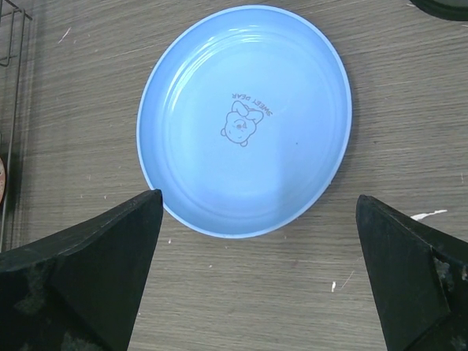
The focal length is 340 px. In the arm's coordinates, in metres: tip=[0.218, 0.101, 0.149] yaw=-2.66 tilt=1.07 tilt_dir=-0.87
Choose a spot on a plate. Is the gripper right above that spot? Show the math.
Plate: pixel (243, 121)
Spot straight below the gripper: (325, 207)
Error right in the image ≈ -0.072 m
Error up in the image ≈ 0.077 m
Image right, in the arm's axes = (cos(yaw), sin(yaw)) = (cos(-2.66), sin(-2.66)) = (-0.886, -0.463)
Image up, in the arm's axes = (-sin(yaw), cos(yaw)) = (0.463, -0.886)
Move = error right × image right + error up × image up = -0.072 × (-0.886, -0.463) + 0.077 × (0.463, -0.886) = (0.099, -0.035) m
Target = tip + move = (0.218, 0.101) + (0.099, -0.035) = (0.317, 0.066) m
Length of the move = √(0.099² + (-0.035)²) = 0.105 m
Lined up (within 0.02 m)? 0.105 ≥ 0.02, so no
